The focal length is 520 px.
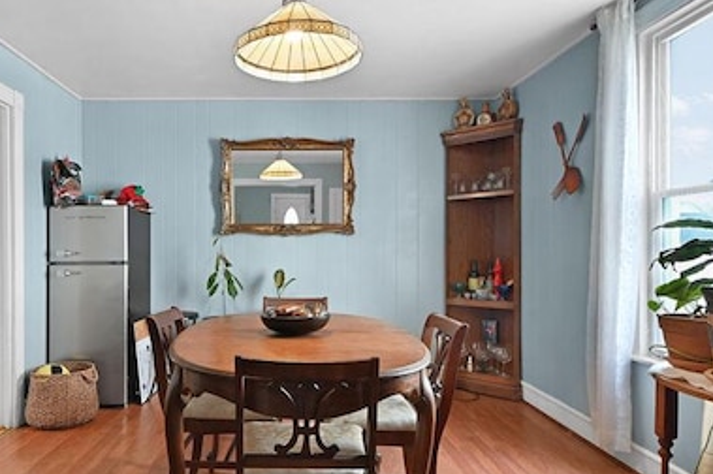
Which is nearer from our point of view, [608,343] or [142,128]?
[608,343]

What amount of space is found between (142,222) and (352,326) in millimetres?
2247

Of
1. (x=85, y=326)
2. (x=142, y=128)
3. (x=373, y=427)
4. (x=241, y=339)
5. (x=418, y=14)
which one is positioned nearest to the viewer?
(x=373, y=427)

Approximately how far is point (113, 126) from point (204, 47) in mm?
1476

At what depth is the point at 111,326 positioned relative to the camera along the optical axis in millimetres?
3479

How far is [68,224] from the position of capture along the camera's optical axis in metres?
3.47

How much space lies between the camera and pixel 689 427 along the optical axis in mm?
2556

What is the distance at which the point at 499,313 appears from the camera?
14.5 ft

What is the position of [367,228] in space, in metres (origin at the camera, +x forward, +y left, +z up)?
(4.46, -0.06, 0.07)

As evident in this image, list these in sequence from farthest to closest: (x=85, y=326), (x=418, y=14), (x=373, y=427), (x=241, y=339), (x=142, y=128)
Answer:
1. (x=142, y=128)
2. (x=85, y=326)
3. (x=418, y=14)
4. (x=241, y=339)
5. (x=373, y=427)

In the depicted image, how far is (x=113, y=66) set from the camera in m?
3.44

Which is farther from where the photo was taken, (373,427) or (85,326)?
(85,326)

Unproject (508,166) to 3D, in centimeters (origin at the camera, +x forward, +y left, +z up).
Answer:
(437, -118, 57)

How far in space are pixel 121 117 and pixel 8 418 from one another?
2.46 metres

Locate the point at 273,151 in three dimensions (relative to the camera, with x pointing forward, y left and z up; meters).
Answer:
(4.32, 0.72, 0.72)

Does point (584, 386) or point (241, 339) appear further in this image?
point (584, 386)

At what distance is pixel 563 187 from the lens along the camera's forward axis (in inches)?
139

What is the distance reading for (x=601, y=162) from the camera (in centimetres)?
303

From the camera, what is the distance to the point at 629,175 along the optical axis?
2.88 metres

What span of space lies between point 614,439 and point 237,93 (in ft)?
11.2

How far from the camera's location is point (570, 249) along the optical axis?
11.6 ft

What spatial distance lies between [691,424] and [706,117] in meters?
1.39

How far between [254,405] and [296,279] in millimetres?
2886
